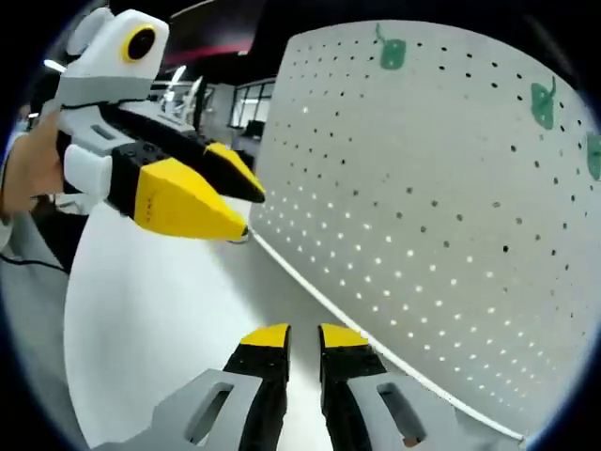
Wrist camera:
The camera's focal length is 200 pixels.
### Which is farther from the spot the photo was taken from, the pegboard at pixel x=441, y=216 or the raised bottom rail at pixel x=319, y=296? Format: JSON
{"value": "raised bottom rail"}

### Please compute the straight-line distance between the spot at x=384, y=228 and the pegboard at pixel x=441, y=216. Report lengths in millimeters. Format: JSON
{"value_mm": 58}

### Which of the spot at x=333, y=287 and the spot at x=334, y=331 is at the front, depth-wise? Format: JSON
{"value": "spot at x=334, y=331"}

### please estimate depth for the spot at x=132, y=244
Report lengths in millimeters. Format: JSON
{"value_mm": 241}

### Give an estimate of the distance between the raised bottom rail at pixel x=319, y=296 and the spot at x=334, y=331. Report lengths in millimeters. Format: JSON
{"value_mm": 171}

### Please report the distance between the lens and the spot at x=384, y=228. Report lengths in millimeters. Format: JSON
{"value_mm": 181}

